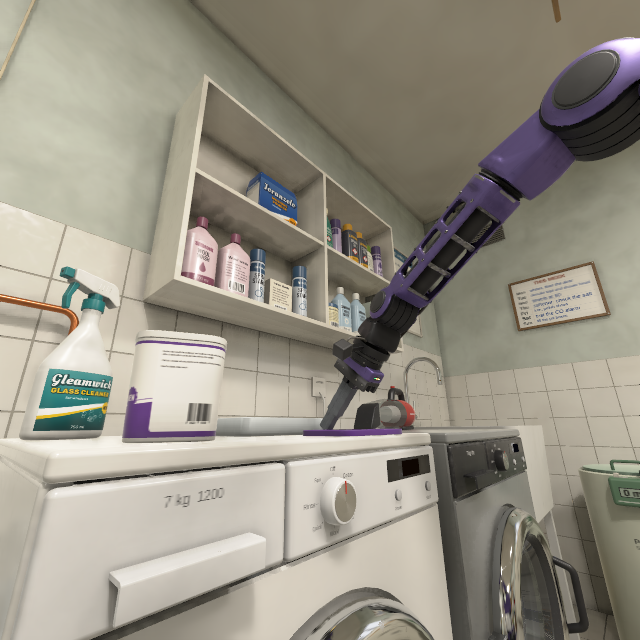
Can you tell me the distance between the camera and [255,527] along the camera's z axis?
1.032ft

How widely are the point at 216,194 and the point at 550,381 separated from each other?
6.717ft

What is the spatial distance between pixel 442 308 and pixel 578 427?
42.60 inches

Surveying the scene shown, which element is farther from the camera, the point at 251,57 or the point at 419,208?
the point at 419,208

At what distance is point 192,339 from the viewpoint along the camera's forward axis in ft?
1.17

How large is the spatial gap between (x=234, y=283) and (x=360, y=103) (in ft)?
4.50

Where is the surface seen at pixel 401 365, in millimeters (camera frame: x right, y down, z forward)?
(484, 270, 1884)

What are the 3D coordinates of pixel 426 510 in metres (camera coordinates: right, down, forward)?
(0.189, 0.337, 0.562)

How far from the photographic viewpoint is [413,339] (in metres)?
2.08

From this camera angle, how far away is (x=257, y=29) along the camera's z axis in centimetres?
137.6

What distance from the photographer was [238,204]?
3.295ft

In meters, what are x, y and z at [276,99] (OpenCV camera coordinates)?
(-0.215, -1.090, 1.569)

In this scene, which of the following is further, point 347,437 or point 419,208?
point 419,208

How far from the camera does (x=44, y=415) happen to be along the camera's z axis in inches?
17.72

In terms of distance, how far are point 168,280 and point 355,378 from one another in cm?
52.5

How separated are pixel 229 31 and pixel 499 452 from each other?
189.7cm

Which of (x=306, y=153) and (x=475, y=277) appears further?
(x=475, y=277)

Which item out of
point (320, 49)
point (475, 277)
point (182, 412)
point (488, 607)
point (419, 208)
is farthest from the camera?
point (419, 208)

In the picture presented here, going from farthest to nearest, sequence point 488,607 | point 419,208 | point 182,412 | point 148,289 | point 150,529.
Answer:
point 419,208
point 148,289
point 488,607
point 182,412
point 150,529

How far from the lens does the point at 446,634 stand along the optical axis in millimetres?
521

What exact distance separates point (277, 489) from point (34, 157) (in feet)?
3.20

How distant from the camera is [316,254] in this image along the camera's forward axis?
49.58 inches

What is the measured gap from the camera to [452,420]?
220.0 cm
